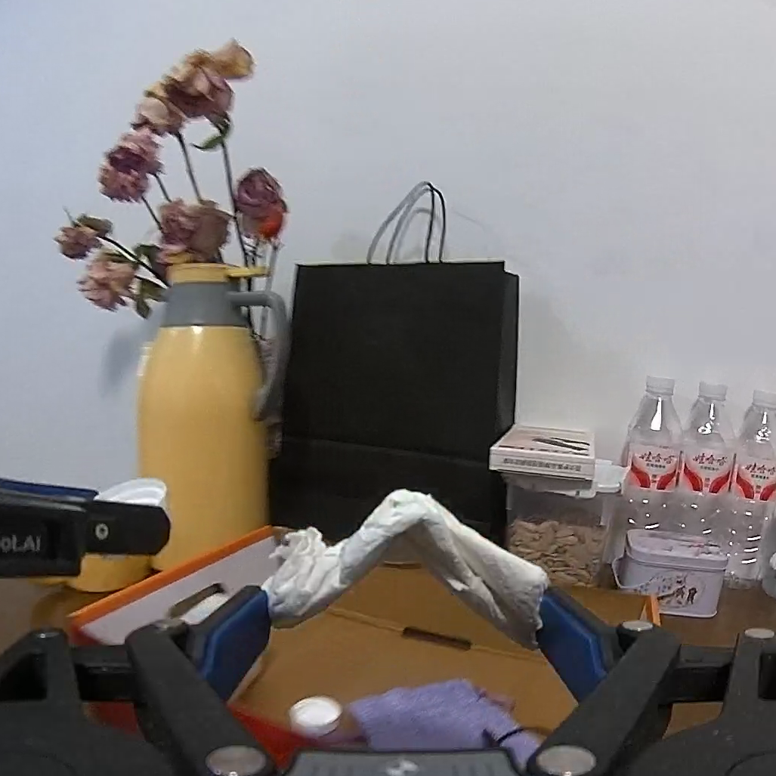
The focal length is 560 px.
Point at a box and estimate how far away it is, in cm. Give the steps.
Pixel: (547, 452)
Endpoints: (493, 445), (594, 457)
Apparent span = √((594 − 493)² + (457 − 445)²) = 102 px
Real span ≈ 9.6 cm
Distance = focal length × real span / apparent span = 560 × 9.6 / 102 = 52.7 cm
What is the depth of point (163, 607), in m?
0.361
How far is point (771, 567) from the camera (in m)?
0.545
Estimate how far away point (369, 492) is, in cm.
61.5
